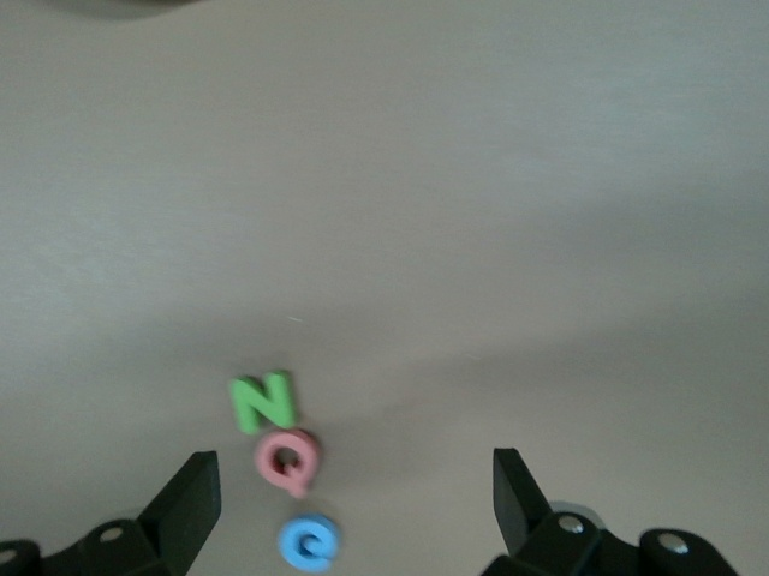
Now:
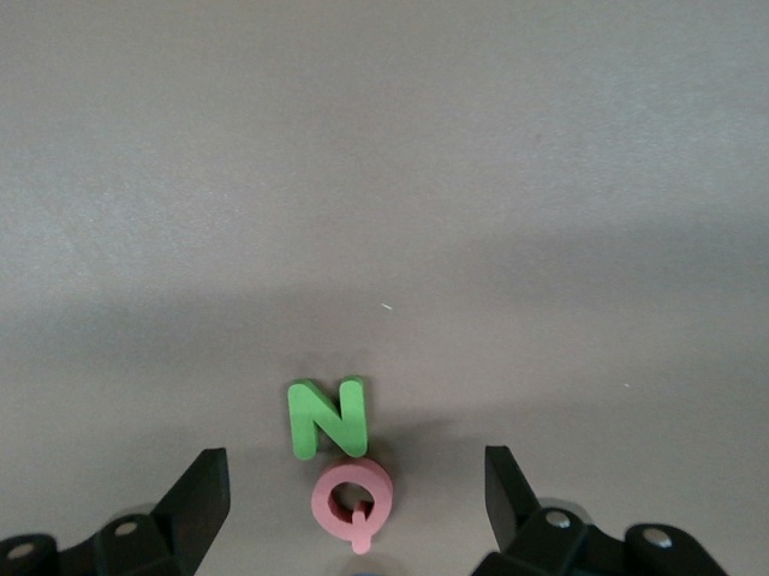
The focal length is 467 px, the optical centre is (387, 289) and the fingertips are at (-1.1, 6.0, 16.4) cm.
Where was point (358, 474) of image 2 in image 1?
[288, 440]
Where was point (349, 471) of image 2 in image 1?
[281, 438]
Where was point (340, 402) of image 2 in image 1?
[269, 390]
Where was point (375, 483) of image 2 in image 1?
[303, 445]
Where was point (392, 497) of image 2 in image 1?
[318, 455]
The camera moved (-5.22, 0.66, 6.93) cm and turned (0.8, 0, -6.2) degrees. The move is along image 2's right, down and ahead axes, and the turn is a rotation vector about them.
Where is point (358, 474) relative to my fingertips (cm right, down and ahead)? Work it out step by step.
In image 1: (288, 440)
Lens distortion: small
With the camera's turn undone = (288, 440) rotated by (-0.8, 0, 6.2) degrees = (271, 436)
Shift in x = 271 - 358 = -87 px
Pixels from centre = 271 - 387 = -116 px
Depth = (focal length * move right - pixels from centre * move ahead) / shift = (467 * (-5.22) - (-116) * 6.93) / (-87) = (-2437.74 - (-803.88)) / (-87) = -1633.86 / (-87) = 18.8 cm
Right of the camera = (x - centre x) * depth / focal length = (358 - 387) * 18.8 / 467 = -1.2 cm
Down from the camera = (y - centre y) * depth / focal length = (474 - 289) * 18.8 / 467 = 7.4 cm
Offset = (right, down, depth) - fingertips = (-1.2, 7.4, 18.8) - (-1.1, 6.0, 16.4) = (-0.1, 1.4, 2.4) cm
Between the fingers? no
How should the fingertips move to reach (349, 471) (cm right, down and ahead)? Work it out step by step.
In image 1: (281, 438)
Lens distortion: small
With the camera's turn undone = (281, 438) rotated by (-0.8, 0, 6.2) degrees = (265, 433)
Shift in x = 265 - 349 = -84 px
Pixels from centre = 265 - 387 = -122 px
Depth = (focal length * move right - pixels from centre * move ahead) / shift = (467 * (-5.22) - (-122) * 6.93) / (-84) = (-2437.74 - (-845.46)) / (-84) = -1592.28 / (-84) = 19.0 cm
Right of the camera = (x - centre x) * depth / focal length = (349 - 387) * 19.0 / 467 = -1.5 cm
Down from the camera = (y - centre y) * depth / focal length = (471 - 289) * 19.0 / 467 = 7.4 cm
Offset = (right, down, depth) - fingertips = (-1.5, 7.4, 19.0) - (-1.1, 6.0, 16.4) = (-0.4, 1.4, 2.6) cm
Between the fingers? no
